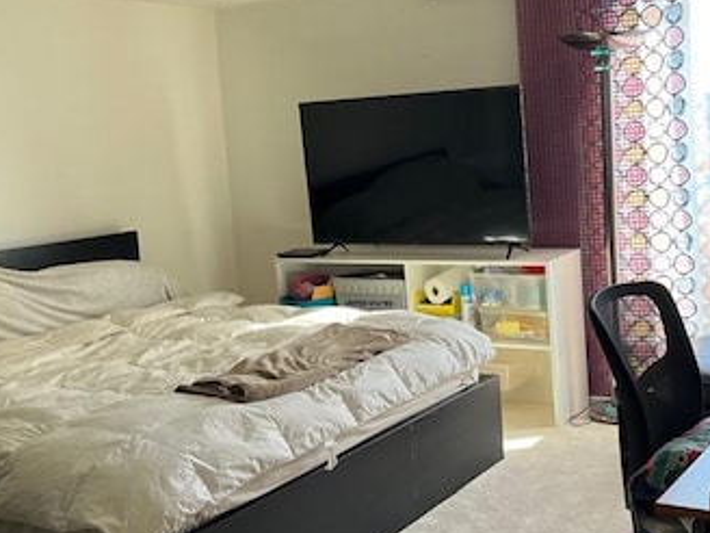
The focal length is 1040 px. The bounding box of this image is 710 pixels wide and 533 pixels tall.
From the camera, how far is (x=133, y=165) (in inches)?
213

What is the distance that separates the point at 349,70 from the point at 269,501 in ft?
9.76

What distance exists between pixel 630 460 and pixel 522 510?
1148mm

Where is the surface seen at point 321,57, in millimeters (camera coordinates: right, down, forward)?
(-178, -1119, 5529)

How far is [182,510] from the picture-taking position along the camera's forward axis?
2.65 m

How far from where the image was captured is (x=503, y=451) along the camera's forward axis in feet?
14.2

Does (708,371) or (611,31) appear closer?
(708,371)

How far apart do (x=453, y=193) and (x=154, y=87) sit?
5.70 ft

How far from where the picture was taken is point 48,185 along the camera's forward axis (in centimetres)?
498

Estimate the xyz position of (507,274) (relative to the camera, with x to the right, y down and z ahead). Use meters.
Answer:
(0.72, 0.04, 4.85)

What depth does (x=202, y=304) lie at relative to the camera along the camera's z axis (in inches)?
190

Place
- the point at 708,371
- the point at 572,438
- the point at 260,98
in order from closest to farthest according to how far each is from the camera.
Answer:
the point at 708,371 < the point at 572,438 < the point at 260,98

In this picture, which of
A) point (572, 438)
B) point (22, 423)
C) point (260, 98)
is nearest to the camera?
point (22, 423)

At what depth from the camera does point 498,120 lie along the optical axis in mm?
4778

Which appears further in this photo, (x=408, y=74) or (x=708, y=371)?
(x=408, y=74)

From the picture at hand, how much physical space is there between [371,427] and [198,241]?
261 centimetres

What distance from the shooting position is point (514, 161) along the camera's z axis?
4.78 m

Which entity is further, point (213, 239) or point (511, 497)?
point (213, 239)

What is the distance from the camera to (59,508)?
8.63 ft

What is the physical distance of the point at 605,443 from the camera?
14.4 feet

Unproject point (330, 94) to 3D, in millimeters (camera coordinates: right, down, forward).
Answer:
(-131, -922, 5530)

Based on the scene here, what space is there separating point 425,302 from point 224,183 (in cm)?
156

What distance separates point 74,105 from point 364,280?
1.66 meters
